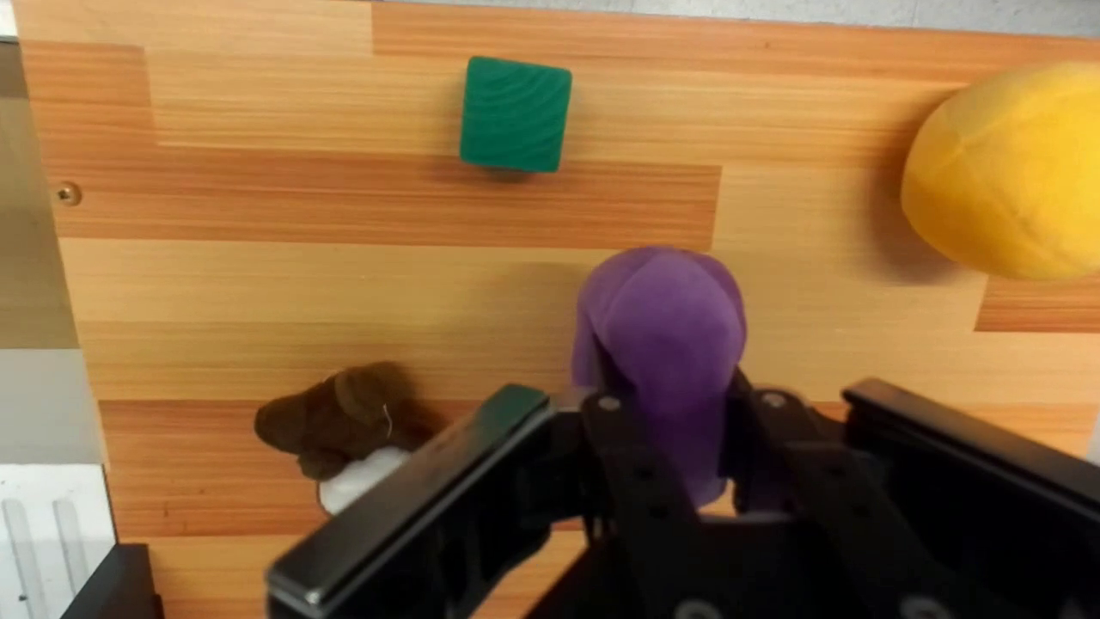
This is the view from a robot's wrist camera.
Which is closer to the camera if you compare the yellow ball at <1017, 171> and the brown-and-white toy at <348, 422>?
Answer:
The yellow ball.
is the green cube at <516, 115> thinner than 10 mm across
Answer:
Nope.
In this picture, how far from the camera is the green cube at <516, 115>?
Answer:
183 mm.
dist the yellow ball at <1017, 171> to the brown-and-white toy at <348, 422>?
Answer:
224 mm.
